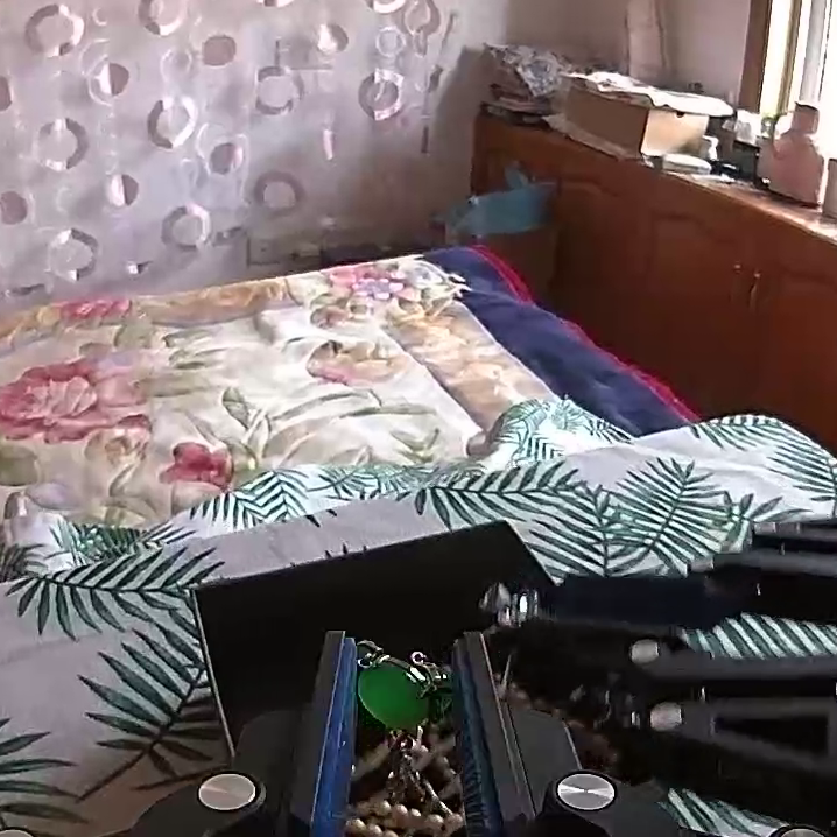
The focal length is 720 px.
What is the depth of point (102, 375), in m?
1.068
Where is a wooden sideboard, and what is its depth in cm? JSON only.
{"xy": [721, 290], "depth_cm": 146.8}
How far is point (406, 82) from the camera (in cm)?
191.5
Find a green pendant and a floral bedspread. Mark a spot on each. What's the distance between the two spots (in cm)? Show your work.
Green pendant: pixel (391, 690), depth ~ 12.6 cm
Floral bedspread: pixel (118, 412), depth ~ 97.4 cm
Gap in the image plane ~ 43.3 cm
Depth gap = 97.4 - 12.6 = 84.8 cm
Total distance = sqrt(gap in the image plane**2 + depth gap**2) = sqrt(43.3**2 + 84.8**2) = 95.2 cm
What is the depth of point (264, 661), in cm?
26.4
